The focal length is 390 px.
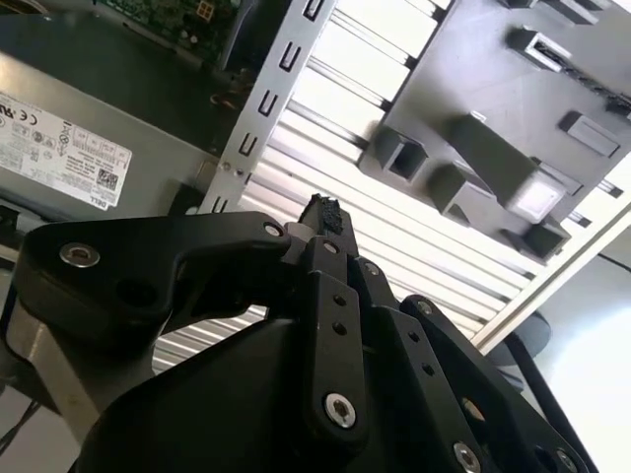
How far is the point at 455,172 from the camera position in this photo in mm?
352

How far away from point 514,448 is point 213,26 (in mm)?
324

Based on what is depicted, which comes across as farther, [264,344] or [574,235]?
[574,235]

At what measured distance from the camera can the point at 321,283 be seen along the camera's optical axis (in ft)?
0.305

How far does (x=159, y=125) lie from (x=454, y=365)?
178 mm

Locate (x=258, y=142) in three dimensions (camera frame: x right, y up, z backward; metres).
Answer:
(-0.026, 0.044, -0.185)

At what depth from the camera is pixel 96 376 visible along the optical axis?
63 mm

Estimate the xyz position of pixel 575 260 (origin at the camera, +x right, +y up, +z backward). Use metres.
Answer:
(0.290, -0.028, -0.429)

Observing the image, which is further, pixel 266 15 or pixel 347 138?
pixel 347 138

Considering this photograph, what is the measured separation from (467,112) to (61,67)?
30.0 centimetres

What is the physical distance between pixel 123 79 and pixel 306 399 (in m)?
0.229

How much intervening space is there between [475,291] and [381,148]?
8.57 inches

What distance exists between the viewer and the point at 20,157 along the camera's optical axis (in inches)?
8.11

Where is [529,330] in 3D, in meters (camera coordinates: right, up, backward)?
(0.862, -0.380, -1.548)

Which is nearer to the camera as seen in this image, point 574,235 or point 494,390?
point 494,390

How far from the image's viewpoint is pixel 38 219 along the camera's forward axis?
217 mm

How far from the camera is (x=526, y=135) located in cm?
34.7

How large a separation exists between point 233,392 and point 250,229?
0.048 m

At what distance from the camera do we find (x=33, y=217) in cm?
21.6

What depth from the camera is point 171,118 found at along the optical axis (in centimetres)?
21.4

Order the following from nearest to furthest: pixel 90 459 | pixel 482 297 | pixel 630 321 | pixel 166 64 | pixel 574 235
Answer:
pixel 90 459 → pixel 166 64 → pixel 574 235 → pixel 482 297 → pixel 630 321

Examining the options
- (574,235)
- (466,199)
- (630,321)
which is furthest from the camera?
(630,321)

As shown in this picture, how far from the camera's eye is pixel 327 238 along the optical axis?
122 millimetres
